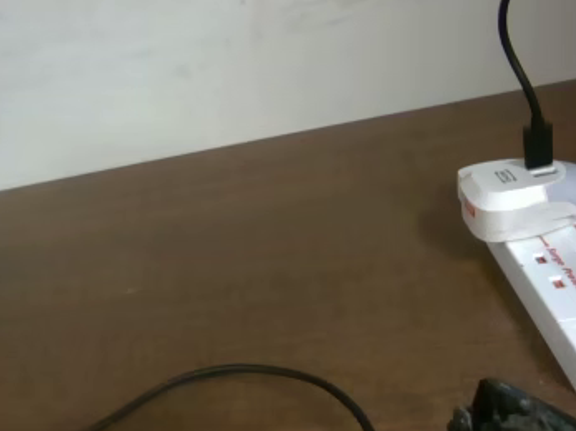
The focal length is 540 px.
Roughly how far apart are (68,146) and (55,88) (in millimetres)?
72

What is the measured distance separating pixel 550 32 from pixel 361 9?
0.200 m

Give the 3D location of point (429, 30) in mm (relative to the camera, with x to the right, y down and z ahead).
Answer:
(144, -193, 578)

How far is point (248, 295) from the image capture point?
0.391 metres

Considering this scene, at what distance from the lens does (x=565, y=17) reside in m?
0.586

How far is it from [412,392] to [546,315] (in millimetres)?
81

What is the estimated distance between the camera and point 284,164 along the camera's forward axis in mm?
563

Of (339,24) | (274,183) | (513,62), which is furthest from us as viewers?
(339,24)

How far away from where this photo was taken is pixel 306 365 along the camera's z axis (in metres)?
0.327

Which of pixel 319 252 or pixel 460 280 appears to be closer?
pixel 460 280

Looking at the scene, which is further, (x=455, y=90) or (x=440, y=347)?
(x=455, y=90)

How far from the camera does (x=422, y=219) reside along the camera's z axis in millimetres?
437

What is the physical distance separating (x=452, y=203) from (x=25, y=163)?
1.591 feet

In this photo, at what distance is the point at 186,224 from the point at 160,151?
0.554 feet

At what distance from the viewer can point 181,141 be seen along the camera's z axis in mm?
622

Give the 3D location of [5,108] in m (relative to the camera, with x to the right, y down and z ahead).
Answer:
(-0.329, -0.125, 0.587)

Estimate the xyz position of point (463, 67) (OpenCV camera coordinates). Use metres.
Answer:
(0.185, -0.160, 0.601)

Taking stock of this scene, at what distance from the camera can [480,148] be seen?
0.523m

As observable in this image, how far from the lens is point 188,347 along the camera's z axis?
0.354m

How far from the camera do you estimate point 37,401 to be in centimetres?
33.1

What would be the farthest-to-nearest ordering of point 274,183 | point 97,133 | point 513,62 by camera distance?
point 97,133, point 274,183, point 513,62

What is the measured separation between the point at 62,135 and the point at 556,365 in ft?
1.763

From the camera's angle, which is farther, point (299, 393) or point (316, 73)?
point (316, 73)
